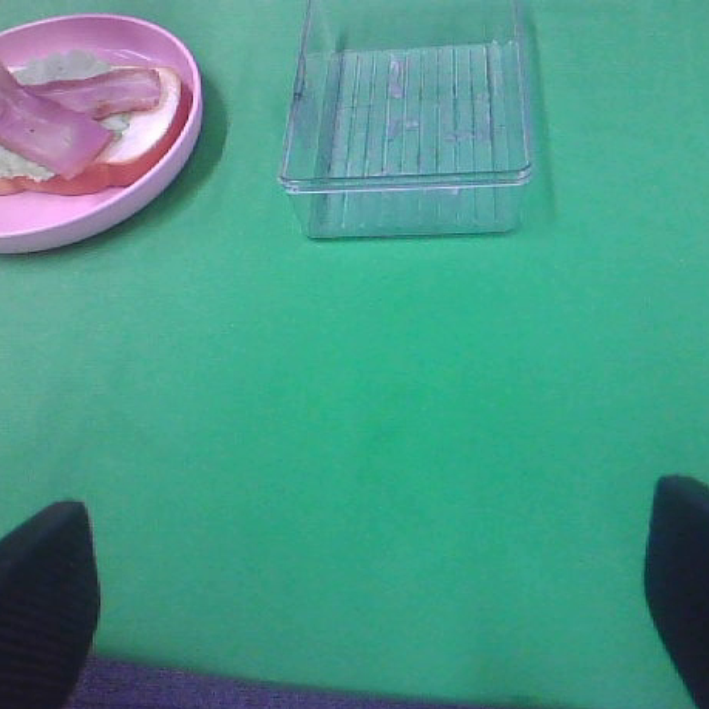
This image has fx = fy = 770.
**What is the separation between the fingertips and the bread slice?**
Roughly 40.4 centimeters.

